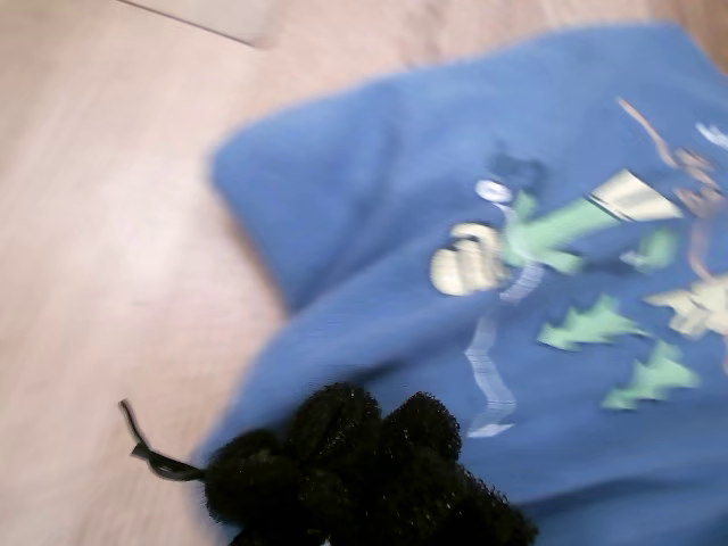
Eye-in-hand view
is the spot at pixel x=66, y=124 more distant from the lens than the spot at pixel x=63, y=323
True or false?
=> true
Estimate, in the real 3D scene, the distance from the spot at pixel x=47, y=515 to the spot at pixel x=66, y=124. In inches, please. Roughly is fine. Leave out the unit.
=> 6
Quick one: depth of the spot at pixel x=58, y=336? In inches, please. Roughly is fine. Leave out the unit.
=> 5
